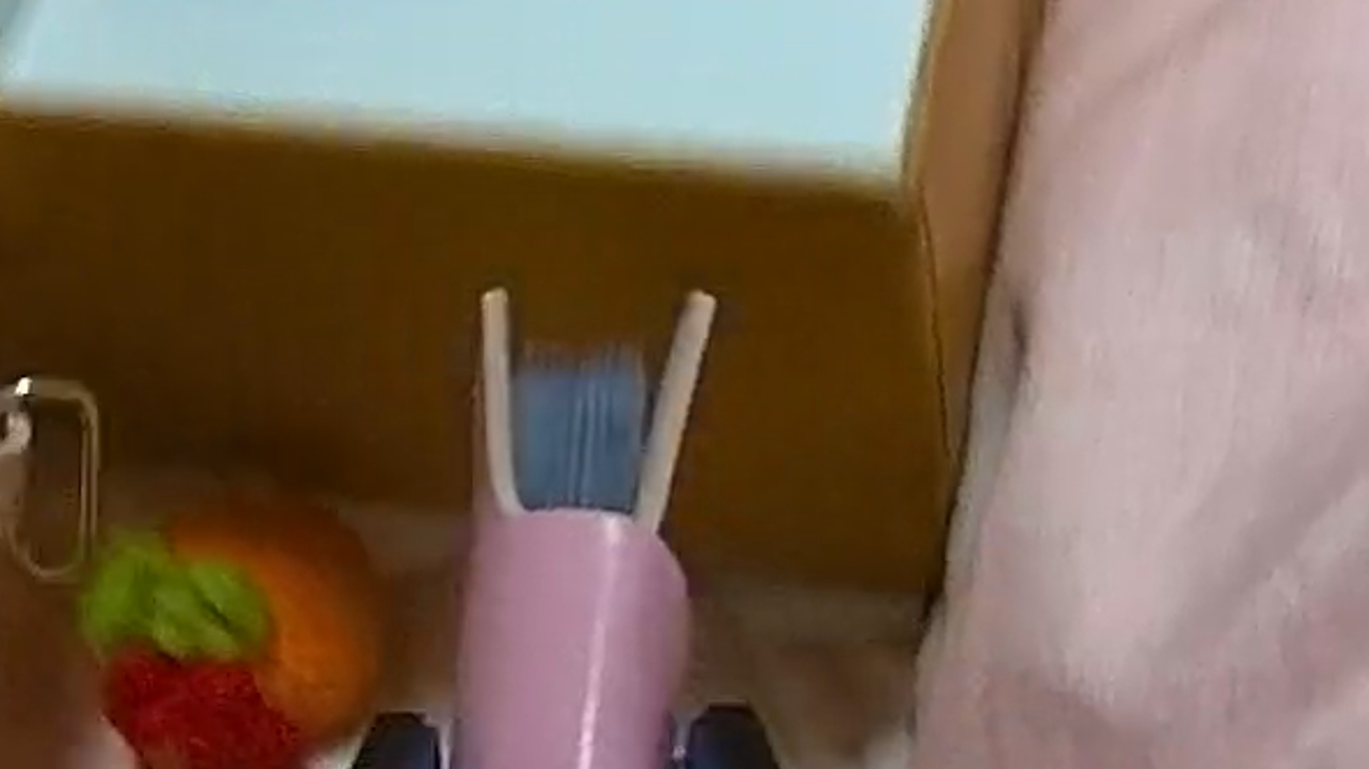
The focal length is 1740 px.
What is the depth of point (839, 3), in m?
0.35
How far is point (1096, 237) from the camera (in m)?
0.23
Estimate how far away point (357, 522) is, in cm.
31.3
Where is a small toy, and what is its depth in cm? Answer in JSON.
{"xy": [230, 626], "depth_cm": 27.5}
